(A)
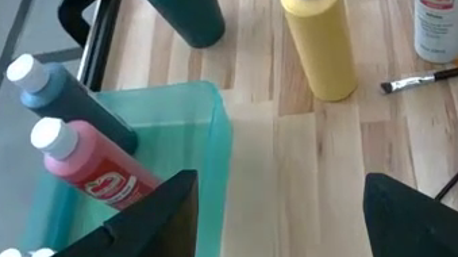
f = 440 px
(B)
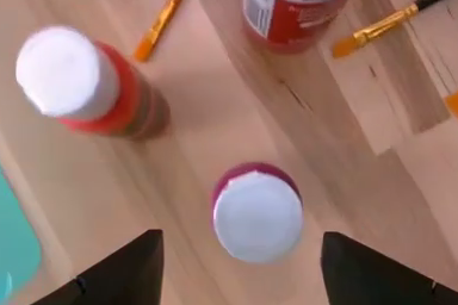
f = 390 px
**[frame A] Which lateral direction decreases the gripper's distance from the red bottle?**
left

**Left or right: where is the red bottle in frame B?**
left

